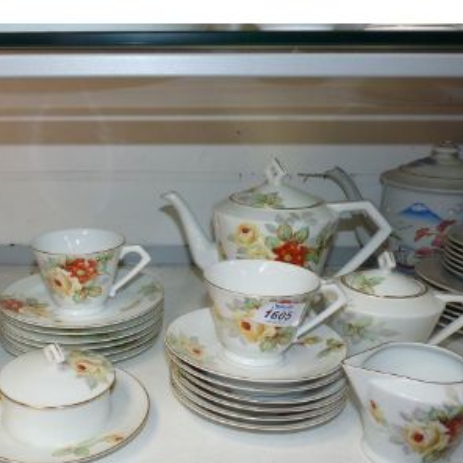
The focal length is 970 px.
(1) Work out how far the spot at x=410, y=415 is from the camera's viewpoint. A rough figure will do.
Solution: around 747mm
(2) camera to the stack of tea plates seen at x=257, y=385 distance pls
A rough figure will do.
Solution: around 811mm
(3) i need the depth for the tea plate seen at x=53, y=457
A rough figure will do.
Solution: around 771mm
(4) At what distance from the camera does the lidded sugar bowl seen at x=393, y=308 appear? A rough figure will do.
Solution: around 854mm
